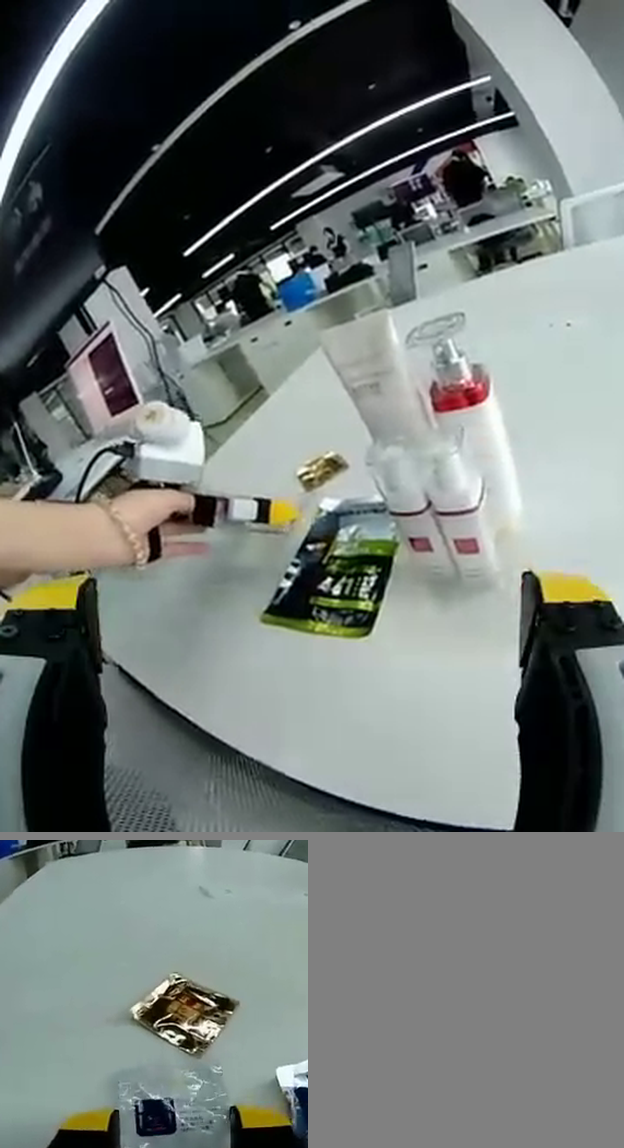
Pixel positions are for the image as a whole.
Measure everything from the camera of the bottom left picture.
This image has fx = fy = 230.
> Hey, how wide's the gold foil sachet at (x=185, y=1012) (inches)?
About 2.6 in.
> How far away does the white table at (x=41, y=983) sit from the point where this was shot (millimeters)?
Depth: 201 mm.
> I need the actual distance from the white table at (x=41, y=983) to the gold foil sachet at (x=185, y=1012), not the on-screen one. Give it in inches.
That's roughly 5.7 in.
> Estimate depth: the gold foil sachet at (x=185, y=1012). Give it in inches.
7.0 in from the camera.
